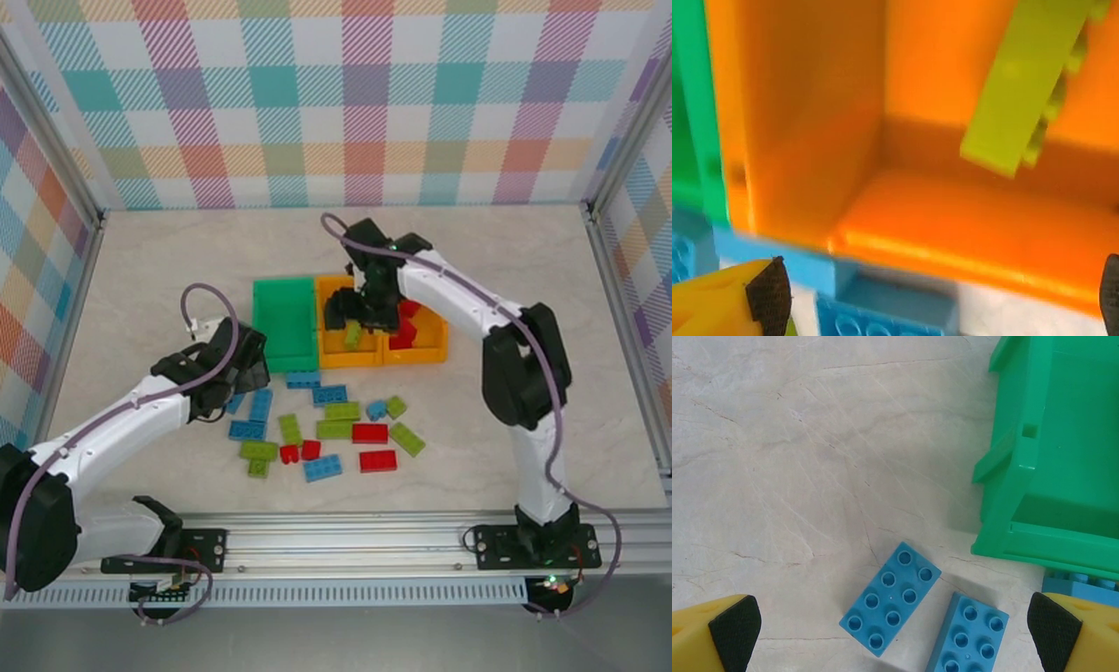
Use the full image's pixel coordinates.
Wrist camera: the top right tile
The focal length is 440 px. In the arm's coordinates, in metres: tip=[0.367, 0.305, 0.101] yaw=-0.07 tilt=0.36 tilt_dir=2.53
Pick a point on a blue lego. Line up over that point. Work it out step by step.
Blue lego: pixel (884, 326)
Spot straight below the gripper: (1008, 150)
Gap right in the picture ≈ -0.050 m
Gap up in the picture ≈ -0.084 m
Picture right, in the arm's axes = (cos(yaw), sin(yaw)) = (cos(-0.07), sin(-0.07)) = (0.998, -0.070)
Picture up, in the arm's axes = (-sin(yaw), cos(yaw)) = (0.070, 0.998)
Move = gap right · picture right + gap up · picture up = -0.050 · (0.998, -0.070) + (-0.084) · (0.070, 0.998) = (-0.056, -0.080) m
Goal = tip + move = (0.367, 0.305) + (-0.056, -0.080) = (0.311, 0.225) m
Distance to move = √((-0.056)² + (-0.080)²) = 0.098 m
Lined up before moving (within 0.02 m)? 0.098 ≥ 0.02, so no
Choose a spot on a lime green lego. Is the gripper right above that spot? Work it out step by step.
Lime green lego: pixel (1038, 64)
Spot straight below the gripper: (1008, 150)
Gap right in the picture ≈ 0.012 m
Gap up in the picture ≈ 0.038 m
Picture right, in the arm's axes = (cos(yaw), sin(yaw)) = (cos(-0.07), sin(-0.07)) = (0.998, -0.070)
Picture up, in the arm's axes = (-sin(yaw), cos(yaw)) = (0.070, 0.998)
Move = gap right · picture right + gap up · picture up = 0.012 · (0.998, -0.070) + 0.038 · (0.070, 0.998) = (0.015, 0.037) m
Goal = tip + move = (0.367, 0.305) + (0.015, 0.037) = (0.382, 0.342) m
Distance to move = √(0.015² + 0.037²) = 0.040 m
Lined up (within 0.02 m)? 0.040 ≥ 0.02, so no
